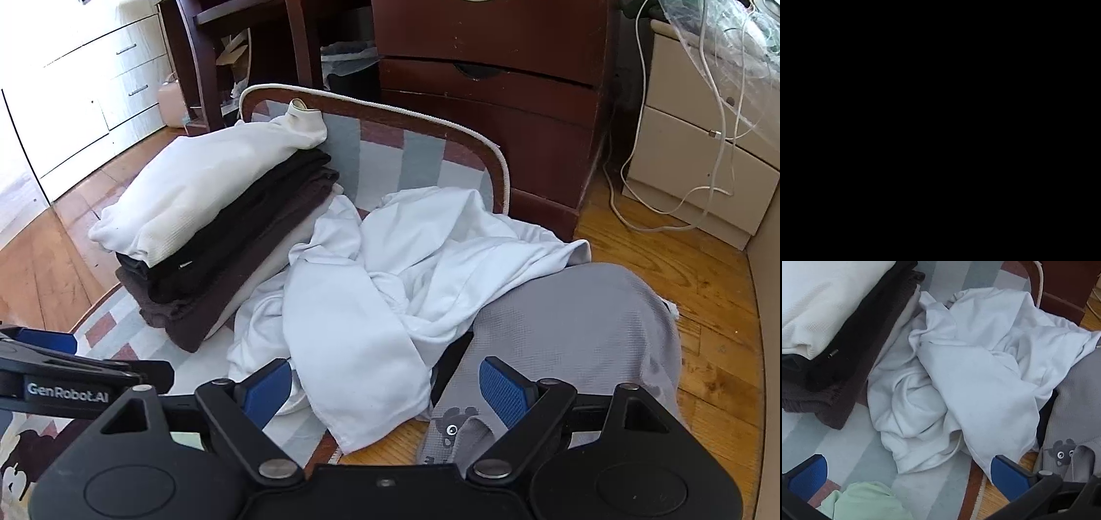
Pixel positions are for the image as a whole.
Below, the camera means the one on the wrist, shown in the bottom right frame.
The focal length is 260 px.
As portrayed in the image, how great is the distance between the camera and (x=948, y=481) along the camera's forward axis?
36.0cm

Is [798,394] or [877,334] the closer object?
[798,394]

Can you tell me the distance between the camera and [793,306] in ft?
0.918

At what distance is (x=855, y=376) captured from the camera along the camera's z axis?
0.354 meters

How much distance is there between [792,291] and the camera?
0.964ft

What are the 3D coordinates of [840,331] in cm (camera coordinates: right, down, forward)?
(-13.4, -8.2, 32.1)

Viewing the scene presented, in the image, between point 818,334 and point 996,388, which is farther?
point 996,388

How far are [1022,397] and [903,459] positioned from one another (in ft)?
0.616

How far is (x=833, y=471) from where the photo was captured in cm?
35.0

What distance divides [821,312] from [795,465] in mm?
242

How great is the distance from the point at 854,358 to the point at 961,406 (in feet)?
0.520

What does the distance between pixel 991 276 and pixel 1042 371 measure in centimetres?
27.0

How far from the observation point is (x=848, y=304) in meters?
0.306

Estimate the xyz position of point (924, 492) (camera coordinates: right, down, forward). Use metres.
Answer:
(-0.022, 0.146, 0.348)

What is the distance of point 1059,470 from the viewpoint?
337 millimetres

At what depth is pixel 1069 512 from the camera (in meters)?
0.067

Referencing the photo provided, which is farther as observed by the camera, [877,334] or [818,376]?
[877,334]
